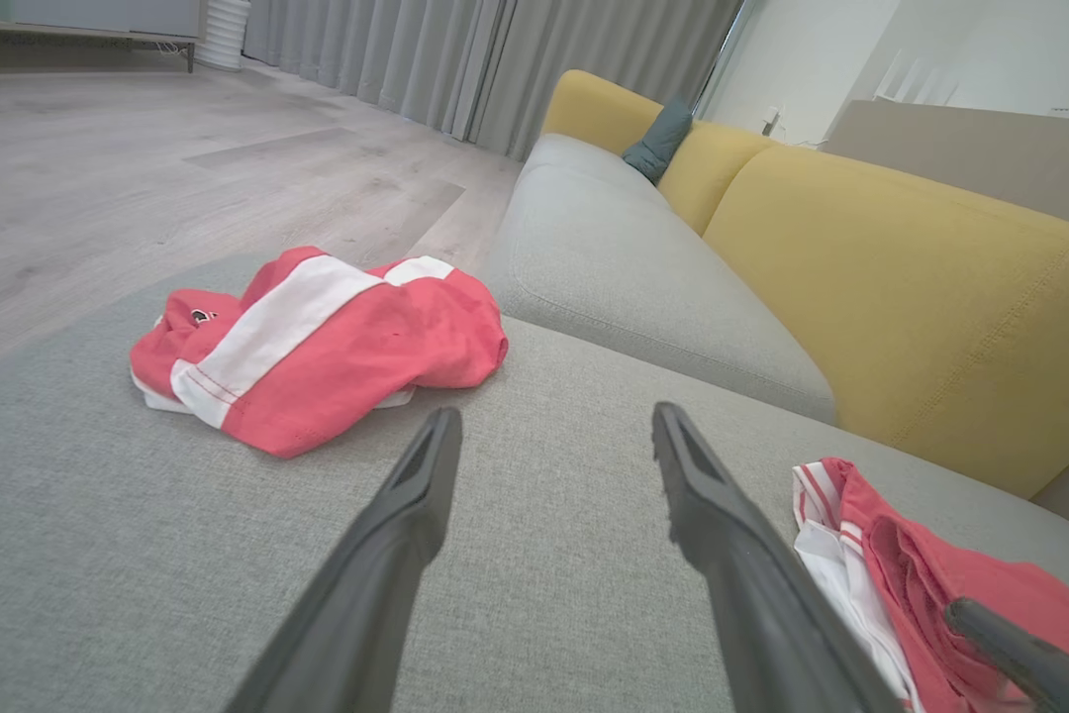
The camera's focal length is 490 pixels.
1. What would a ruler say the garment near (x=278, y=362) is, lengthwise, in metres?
0.247 metres
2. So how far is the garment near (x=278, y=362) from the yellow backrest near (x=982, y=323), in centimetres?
78.9 centimetres
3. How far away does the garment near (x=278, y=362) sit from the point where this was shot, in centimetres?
24.6 centimetres
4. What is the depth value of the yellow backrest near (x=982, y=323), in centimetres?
60.9 centimetres
